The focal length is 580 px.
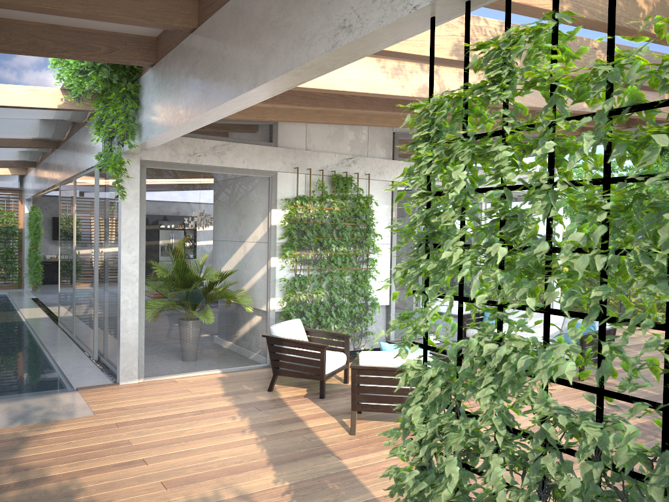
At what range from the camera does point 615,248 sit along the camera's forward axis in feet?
5.71

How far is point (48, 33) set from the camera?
5.08 meters

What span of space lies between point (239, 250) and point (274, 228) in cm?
57

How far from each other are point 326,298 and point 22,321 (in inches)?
290

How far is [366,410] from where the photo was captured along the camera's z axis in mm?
5263

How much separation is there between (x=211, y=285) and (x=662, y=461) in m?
6.34

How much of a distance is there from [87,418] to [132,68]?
11.9ft

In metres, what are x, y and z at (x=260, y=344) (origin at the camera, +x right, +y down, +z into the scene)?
(-1.00, 1.26, 7.82)

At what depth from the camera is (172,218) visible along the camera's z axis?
7.13 metres

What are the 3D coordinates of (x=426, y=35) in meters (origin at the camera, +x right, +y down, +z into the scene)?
(0.72, -1.68, 4.53)

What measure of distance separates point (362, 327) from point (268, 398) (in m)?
2.48

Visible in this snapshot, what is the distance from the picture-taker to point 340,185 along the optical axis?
812 centimetres

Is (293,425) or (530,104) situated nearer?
(293,425)

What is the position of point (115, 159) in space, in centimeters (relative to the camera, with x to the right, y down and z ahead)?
(-240, -101, 636)

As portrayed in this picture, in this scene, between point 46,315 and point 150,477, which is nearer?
point 150,477

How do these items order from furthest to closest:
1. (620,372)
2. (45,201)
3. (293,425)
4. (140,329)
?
(45,201)
(620,372)
(140,329)
(293,425)

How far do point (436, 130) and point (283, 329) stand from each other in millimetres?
4675

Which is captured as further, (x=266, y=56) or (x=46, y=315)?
(x=46, y=315)

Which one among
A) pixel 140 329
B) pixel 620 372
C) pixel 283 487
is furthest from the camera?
pixel 620 372

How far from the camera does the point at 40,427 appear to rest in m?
5.28

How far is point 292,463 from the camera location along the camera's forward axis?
455 centimetres

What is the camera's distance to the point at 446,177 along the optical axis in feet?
7.13

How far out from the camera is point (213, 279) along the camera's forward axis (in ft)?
24.4
